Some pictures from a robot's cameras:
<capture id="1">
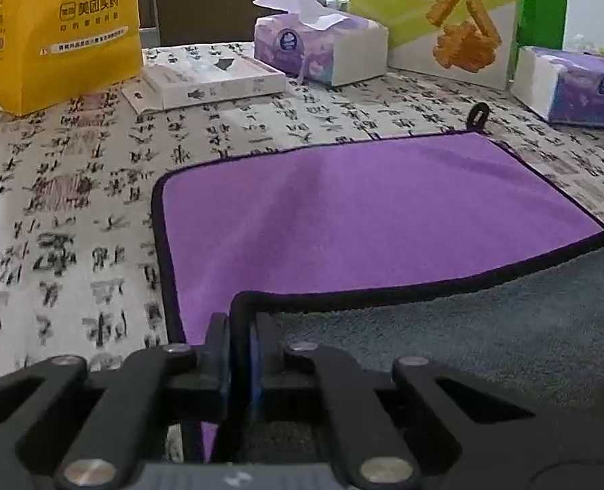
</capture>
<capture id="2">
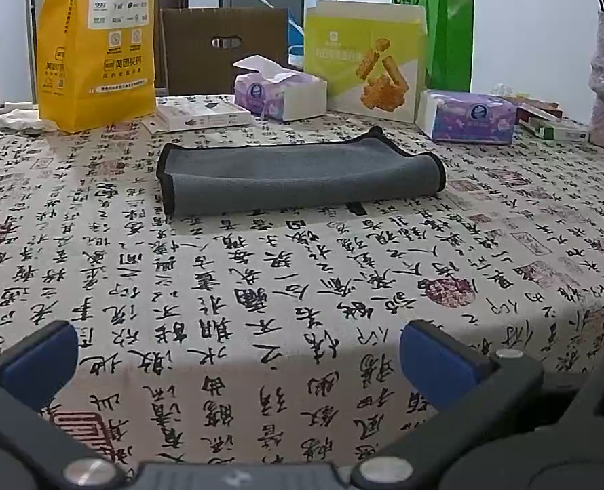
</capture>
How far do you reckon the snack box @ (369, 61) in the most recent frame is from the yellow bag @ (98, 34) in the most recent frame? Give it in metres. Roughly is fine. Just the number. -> 0.45
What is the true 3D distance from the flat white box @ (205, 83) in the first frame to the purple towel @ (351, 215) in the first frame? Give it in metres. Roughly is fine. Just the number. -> 0.24
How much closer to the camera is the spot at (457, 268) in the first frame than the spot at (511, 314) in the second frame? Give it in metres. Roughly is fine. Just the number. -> 0.07
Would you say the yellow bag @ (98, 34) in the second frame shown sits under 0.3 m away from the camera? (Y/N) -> N
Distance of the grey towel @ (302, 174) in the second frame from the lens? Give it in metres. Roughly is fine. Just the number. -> 0.54
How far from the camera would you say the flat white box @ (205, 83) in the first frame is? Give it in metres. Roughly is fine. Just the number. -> 0.47
